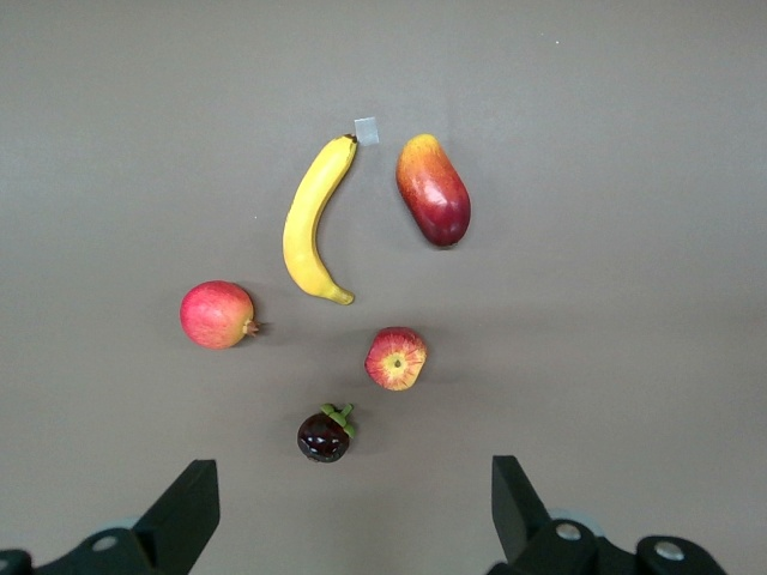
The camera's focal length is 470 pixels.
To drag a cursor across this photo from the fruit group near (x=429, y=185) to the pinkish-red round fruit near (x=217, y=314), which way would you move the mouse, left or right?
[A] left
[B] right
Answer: A
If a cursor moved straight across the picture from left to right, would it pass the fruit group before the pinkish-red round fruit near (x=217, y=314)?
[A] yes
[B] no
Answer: B
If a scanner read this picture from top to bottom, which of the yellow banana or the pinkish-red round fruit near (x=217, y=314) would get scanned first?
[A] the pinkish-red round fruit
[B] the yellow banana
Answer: B
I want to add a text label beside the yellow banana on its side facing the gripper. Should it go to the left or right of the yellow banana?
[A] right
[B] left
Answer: A
